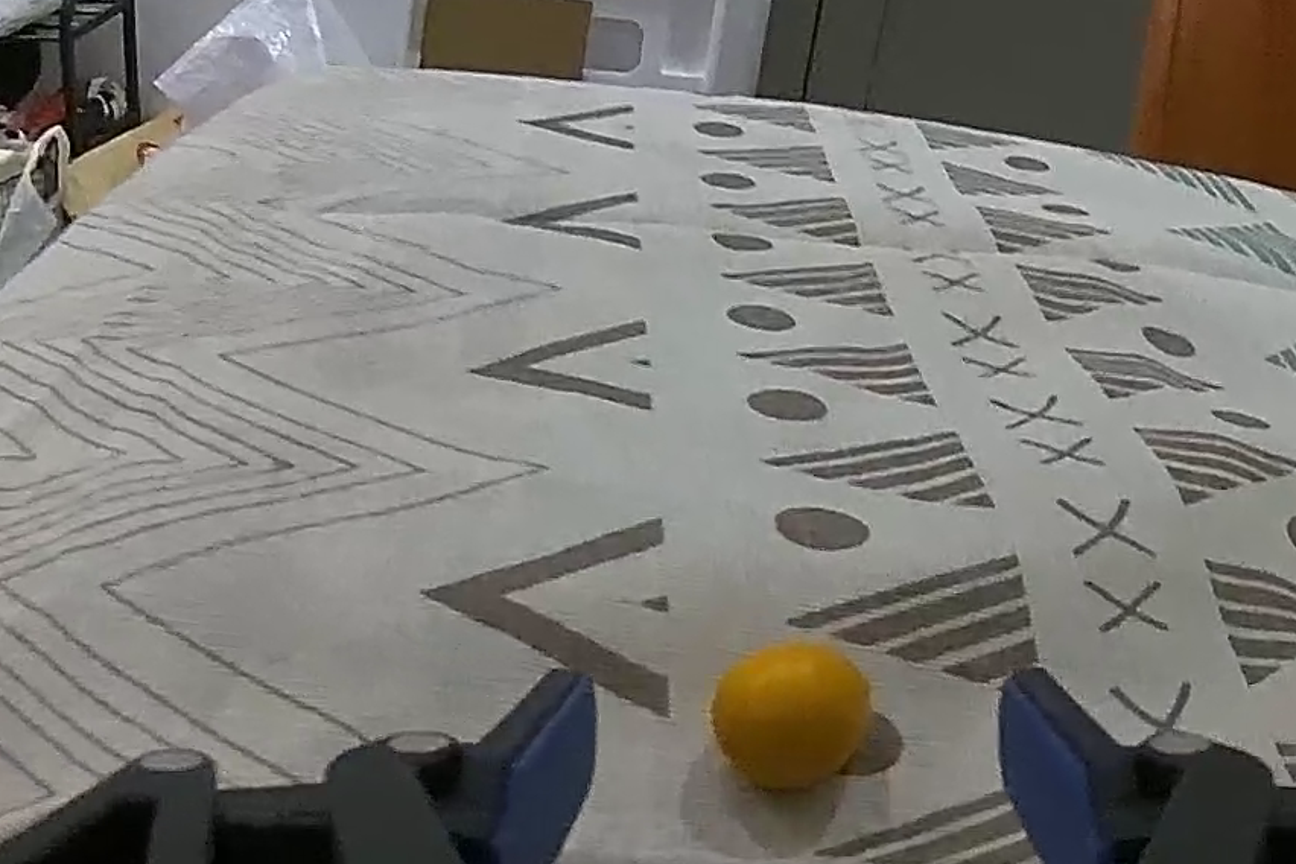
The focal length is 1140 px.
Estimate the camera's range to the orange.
Approx. 17.5 cm.
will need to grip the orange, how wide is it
Approx. 2.7 cm.
